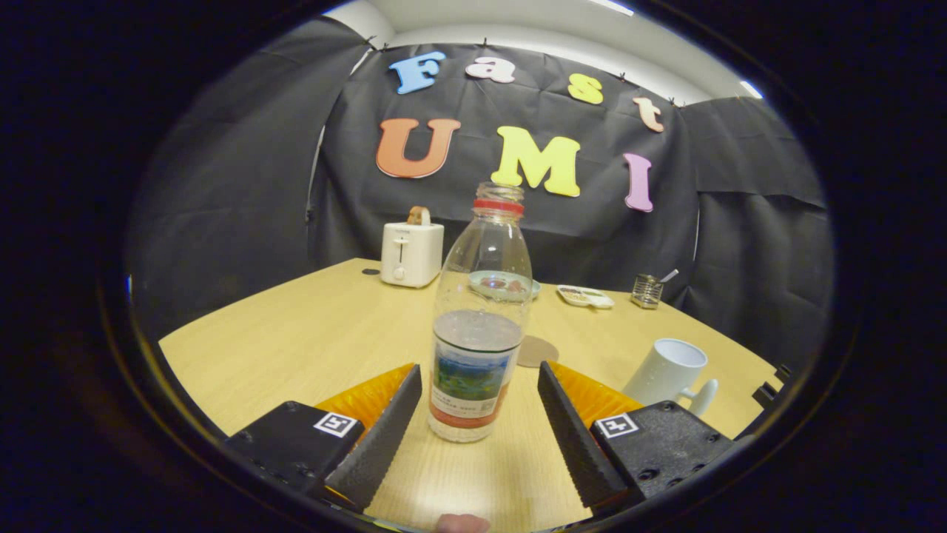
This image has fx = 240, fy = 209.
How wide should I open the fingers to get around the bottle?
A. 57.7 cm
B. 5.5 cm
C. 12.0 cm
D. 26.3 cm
B. 5.5 cm
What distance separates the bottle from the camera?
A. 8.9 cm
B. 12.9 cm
B. 12.9 cm
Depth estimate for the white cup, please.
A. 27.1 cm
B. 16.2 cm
B. 16.2 cm
